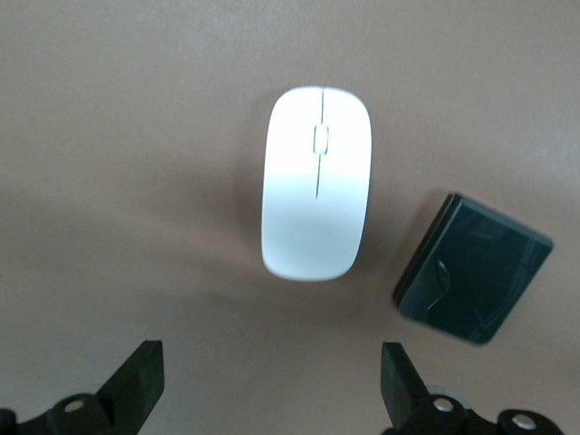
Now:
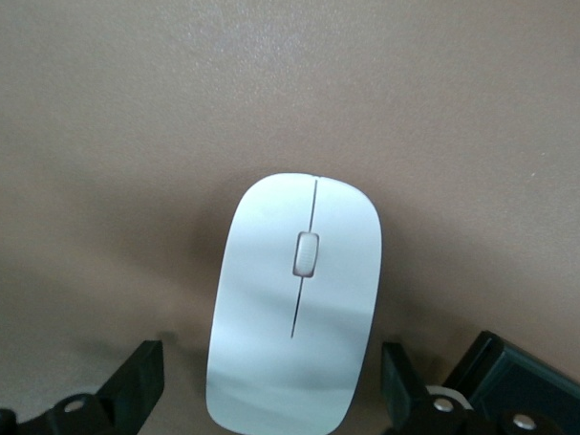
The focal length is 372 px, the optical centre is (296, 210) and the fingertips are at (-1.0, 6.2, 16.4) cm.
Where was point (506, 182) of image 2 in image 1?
[457, 82]
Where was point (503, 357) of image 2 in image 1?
[462, 204]
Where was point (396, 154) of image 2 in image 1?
[376, 69]
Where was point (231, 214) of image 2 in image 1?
[267, 123]
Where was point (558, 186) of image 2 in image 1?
[494, 82]
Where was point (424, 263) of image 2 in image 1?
[403, 145]
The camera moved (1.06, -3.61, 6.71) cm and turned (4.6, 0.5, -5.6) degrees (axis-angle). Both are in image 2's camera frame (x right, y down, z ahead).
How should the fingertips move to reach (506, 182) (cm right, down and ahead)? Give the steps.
Match in image 1: (457, 82)
Lens distortion: small
With the camera's turn undone = (457, 82) rotated by (-4.6, -0.5, 5.6) degrees = (460, 131)
Parallax in y = 131 − 182 = -51 px
Pixels from centre = 131 − 210 = -79 px
Depth = (focal length × move down − pixels from centre × move ahead) / parallax = (372 × (-3.61) − (-79) × 6.71) / (-51) = (-1342.92 − (-530.09)) / (-51) = -812.83 / (-51) = 15.9 cm
Right of the camera = (x − centre x) × depth / focal length = (506 − 296) × 15.9 / 372 = 9.0 cm
Down from the camera = (y − centre y) × depth / focal length = (182 − 210) × 15.9 / 372 = -1.2 cm
Offset = (right, down, depth) − fingertips = (9.0, -1.2, 15.9) − (-1.0, 6.2, 16.4) = (10.0, -7.4, -0.5) cm
Between the fingers? no
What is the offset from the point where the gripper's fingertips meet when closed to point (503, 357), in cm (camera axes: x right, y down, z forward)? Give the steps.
Match in image 1: (462, 204)
Lens distortion: small
With the camera's turn undone = (462, 204) rotated by (-4.6, -0.5, 5.6) degrees = (457, 250)
Parallax in y = 250 − 357 = -107 px
Pixels from centre = 250 − 210 = 40 px
Depth = (focal length × move down − pixels from centre × move ahead) / parallax = (372 × (-3.61) − 40 × 6.71) / (-107) = (-1342.92 − 268.4) / (-107) = -1611.32 / (-107) = 15.1 cm
Right of the camera = (x − centre x) × depth / focal length = (503 − 296) × 15.1 / 372 = 8.4 cm
Down from the camera = (y − centre y) × depth / focal length = (357 − 210) × 15.1 / 372 = 6.0 cm
Offset = (right, down, depth) − fingertips = (8.4, 6.0, 15.1) − (-1.0, 6.2, 16.4) = (9.4, -0.2, -1.3) cm
Between the fingers? no
